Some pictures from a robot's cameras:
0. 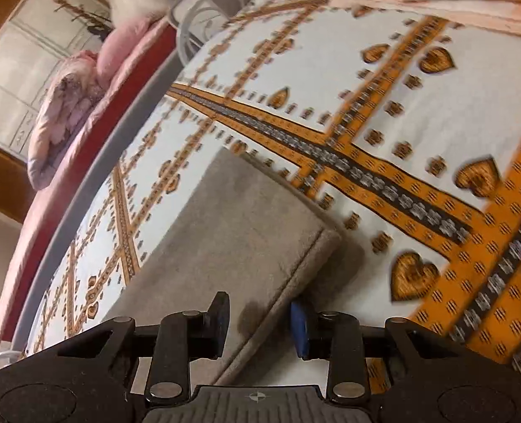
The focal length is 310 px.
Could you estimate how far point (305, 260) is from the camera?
~0.155 m.
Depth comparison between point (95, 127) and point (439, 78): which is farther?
Point (95, 127).
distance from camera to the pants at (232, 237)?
~0.195 m.
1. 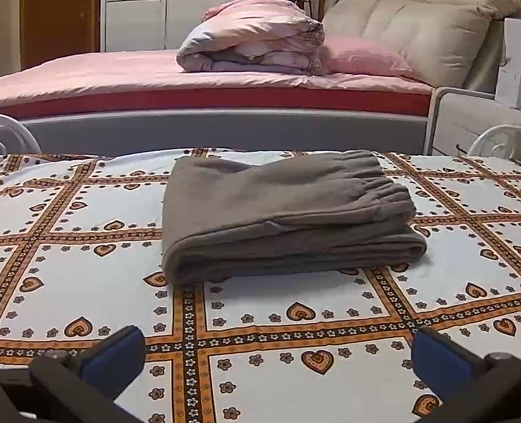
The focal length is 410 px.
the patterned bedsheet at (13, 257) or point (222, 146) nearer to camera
The patterned bedsheet at (13, 257).
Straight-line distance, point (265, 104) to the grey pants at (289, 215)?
~1.010 m.
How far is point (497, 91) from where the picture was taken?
~1.311 m.
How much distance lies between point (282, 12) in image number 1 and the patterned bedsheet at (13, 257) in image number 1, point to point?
~1.407 m.
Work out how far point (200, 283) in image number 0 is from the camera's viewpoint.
~0.187 m.
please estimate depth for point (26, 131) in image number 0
~2.954 m.
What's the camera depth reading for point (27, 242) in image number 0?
~1.142 m.
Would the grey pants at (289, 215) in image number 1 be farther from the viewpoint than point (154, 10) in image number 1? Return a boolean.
False
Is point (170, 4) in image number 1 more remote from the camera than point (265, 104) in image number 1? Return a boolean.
True
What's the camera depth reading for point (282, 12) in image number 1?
~1.487 m.
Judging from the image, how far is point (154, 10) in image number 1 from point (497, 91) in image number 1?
~3.264 m.
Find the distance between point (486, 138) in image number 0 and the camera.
~0.133 m.
